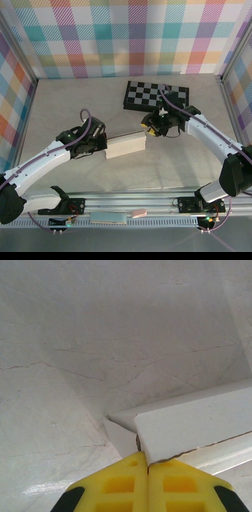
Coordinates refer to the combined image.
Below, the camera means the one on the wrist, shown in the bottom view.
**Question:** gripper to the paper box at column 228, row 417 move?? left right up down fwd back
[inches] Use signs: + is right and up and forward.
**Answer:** [1.6, 0.6, 0.6]

